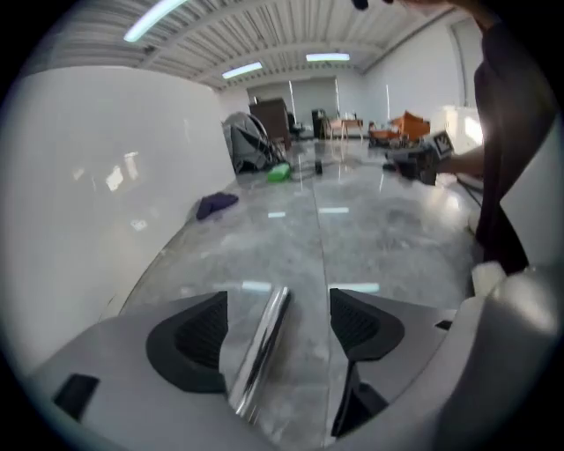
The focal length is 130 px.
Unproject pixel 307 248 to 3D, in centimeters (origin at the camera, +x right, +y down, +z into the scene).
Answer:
(5.0, 4.2, 24.9)

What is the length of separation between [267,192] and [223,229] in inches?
9.45

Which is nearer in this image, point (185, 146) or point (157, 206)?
point (157, 206)

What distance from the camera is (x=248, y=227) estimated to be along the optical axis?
33.4 centimetres

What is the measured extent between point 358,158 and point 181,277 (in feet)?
3.940

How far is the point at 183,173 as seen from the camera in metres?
0.402

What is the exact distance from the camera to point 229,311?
171 mm

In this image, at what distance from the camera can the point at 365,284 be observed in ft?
0.558

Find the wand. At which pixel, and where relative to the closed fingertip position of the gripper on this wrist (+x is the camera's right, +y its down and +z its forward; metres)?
[260,348], offset (-0.031, 0.088, 0.012)

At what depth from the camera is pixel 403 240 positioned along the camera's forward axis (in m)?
0.216

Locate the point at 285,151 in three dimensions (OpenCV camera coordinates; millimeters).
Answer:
(61, -1046, 1689)

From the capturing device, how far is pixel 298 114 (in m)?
3.894

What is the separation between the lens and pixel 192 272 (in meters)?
0.238

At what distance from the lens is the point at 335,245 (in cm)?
24.3

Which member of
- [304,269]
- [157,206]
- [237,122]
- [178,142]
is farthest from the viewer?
[237,122]

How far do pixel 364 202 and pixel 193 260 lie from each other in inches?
18.64

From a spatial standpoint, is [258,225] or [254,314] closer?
[254,314]

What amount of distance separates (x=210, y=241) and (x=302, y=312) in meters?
0.268
